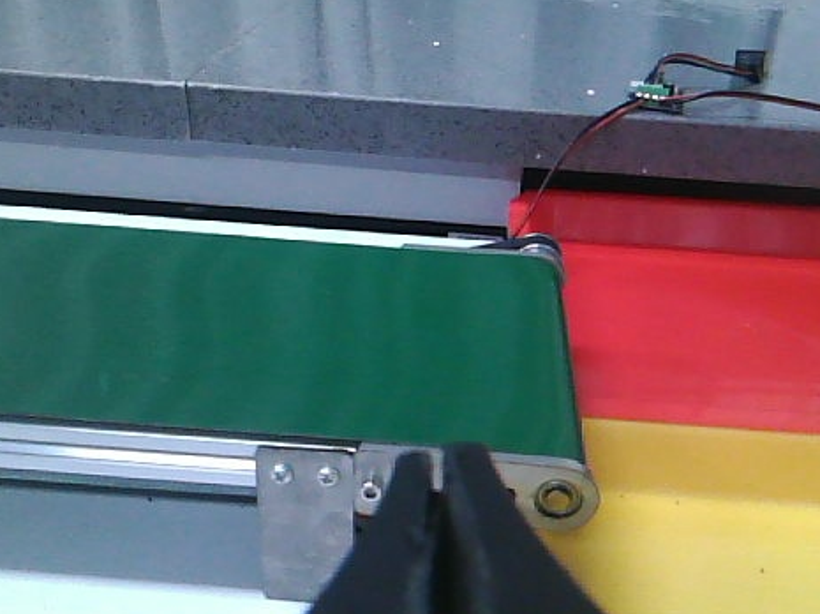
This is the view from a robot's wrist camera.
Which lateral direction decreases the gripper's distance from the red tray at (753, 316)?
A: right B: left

A

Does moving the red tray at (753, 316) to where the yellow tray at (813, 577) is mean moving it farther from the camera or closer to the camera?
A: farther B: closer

B

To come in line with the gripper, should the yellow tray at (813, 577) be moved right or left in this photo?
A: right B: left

B

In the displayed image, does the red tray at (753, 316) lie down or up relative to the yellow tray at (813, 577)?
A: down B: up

B

